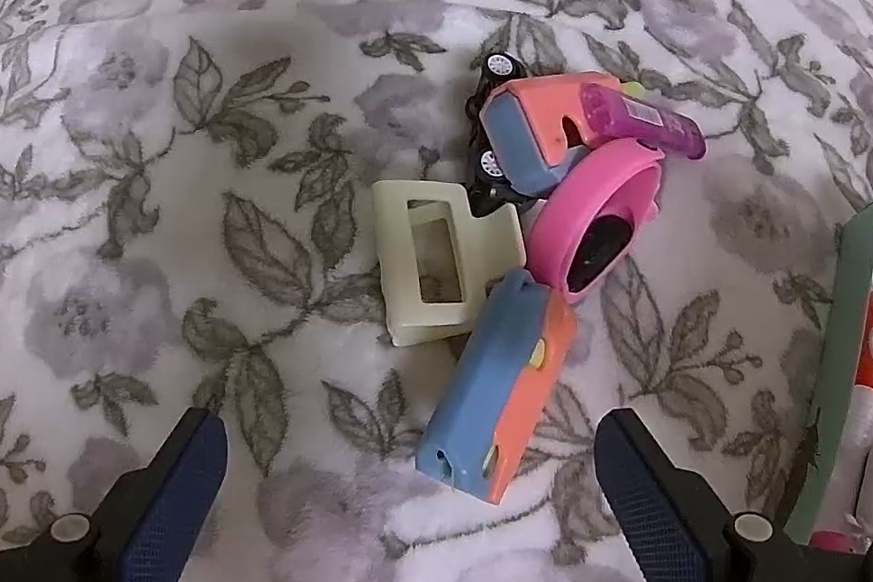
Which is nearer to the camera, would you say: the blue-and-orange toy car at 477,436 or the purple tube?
It looks like the blue-and-orange toy car is nearer.
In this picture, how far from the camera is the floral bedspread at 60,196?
I'd estimate 220 mm.
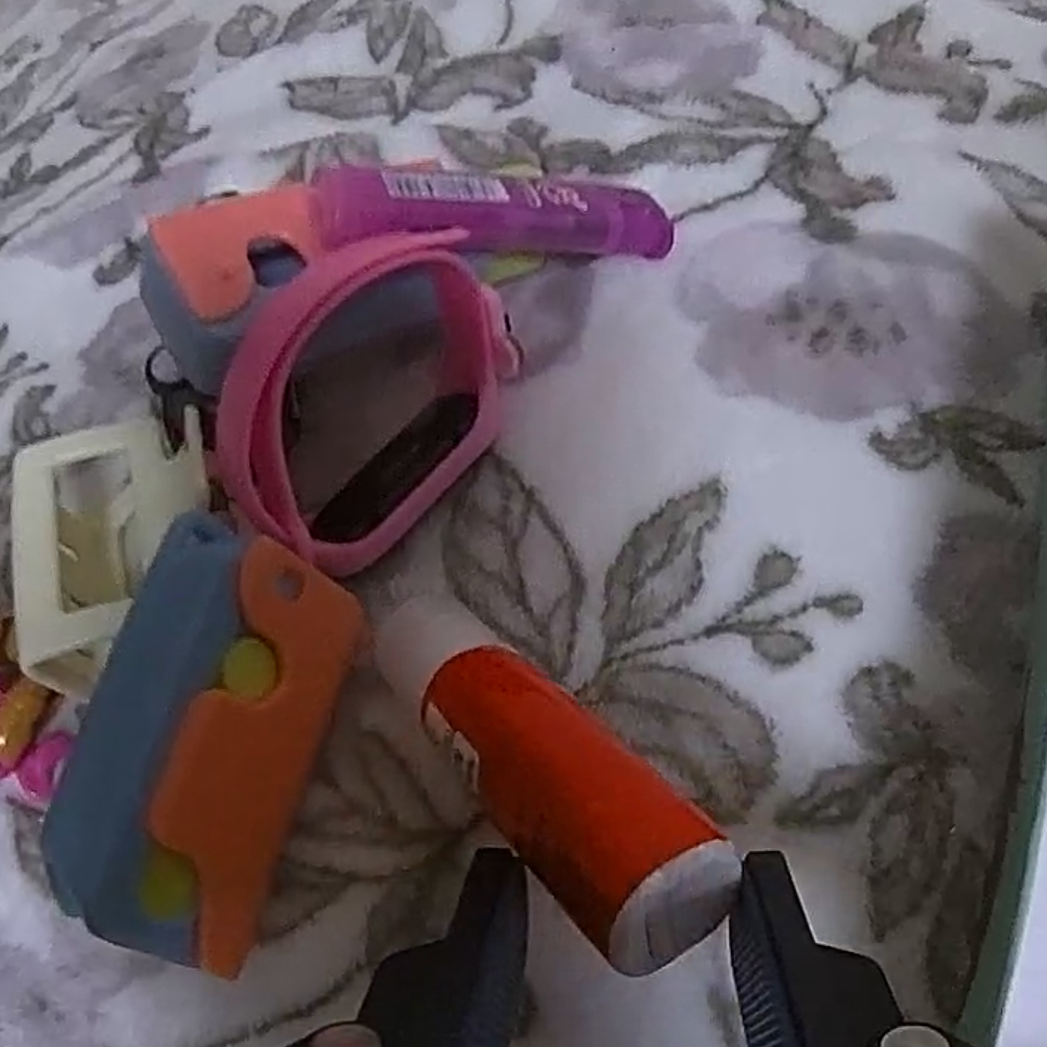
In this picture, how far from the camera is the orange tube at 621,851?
I'd estimate 108 mm.
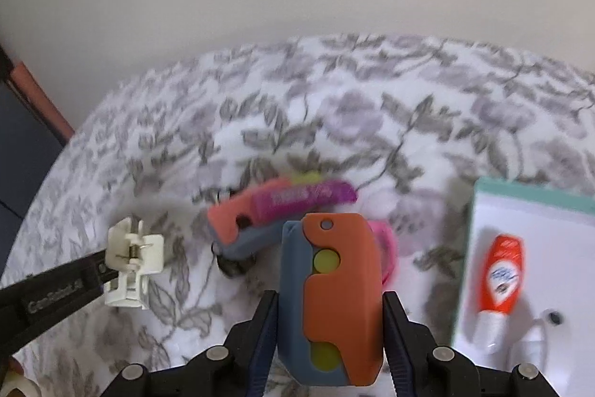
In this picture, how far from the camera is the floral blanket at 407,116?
I'd estimate 262 mm.
